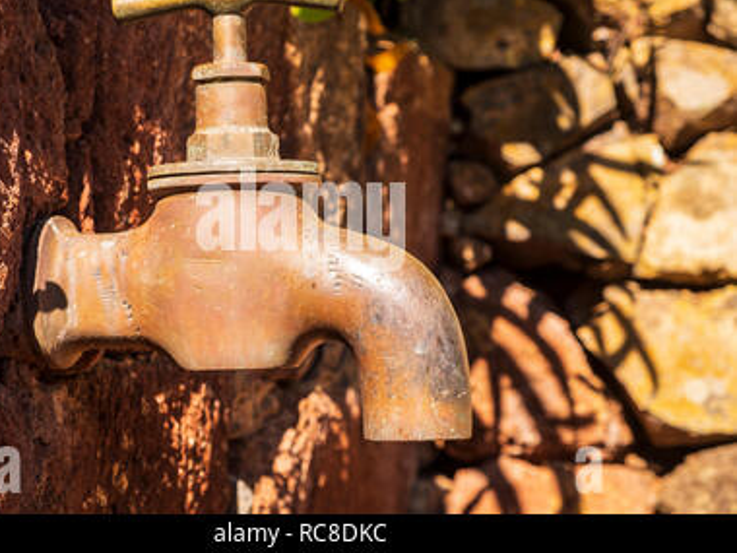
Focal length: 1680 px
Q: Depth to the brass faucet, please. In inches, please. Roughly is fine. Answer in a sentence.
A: By my estimate, the brass faucet is 17 inches from the camera.
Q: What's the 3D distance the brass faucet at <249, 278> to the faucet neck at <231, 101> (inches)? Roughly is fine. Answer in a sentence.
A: In the real scene, the brass faucet at <249, 278> and the faucet neck at <231, 101> are separated by 2 inches, point to point.
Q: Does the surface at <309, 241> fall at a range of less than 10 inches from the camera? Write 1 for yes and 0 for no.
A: 0
